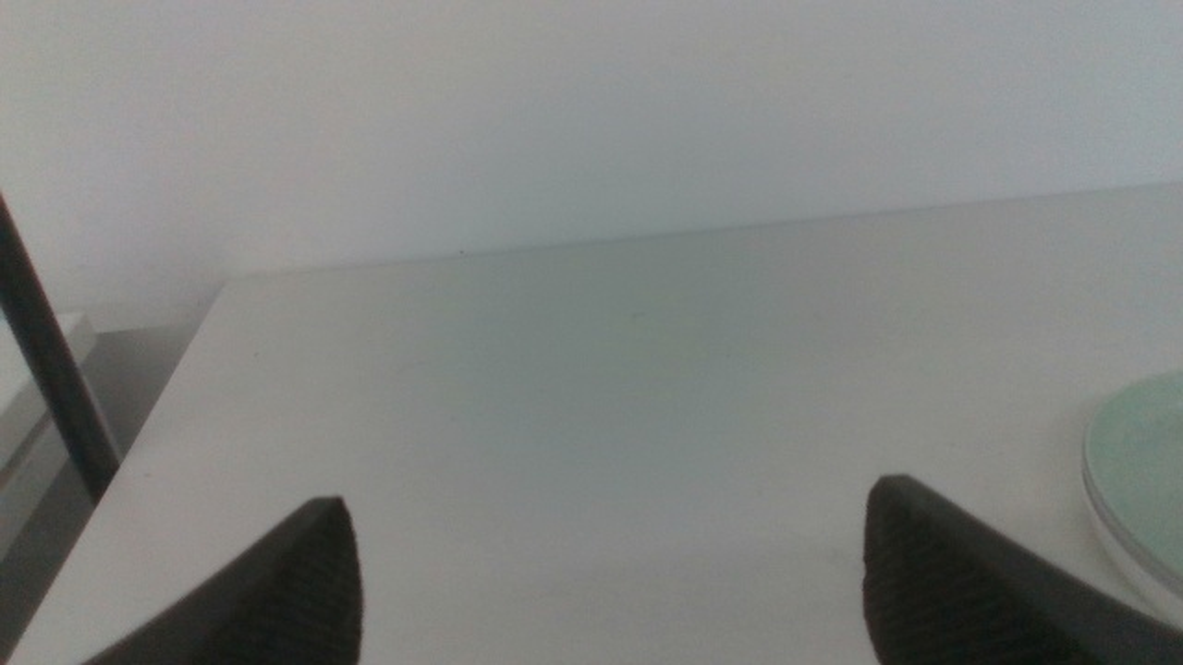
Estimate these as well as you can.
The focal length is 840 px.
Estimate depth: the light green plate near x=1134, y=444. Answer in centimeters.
40.8

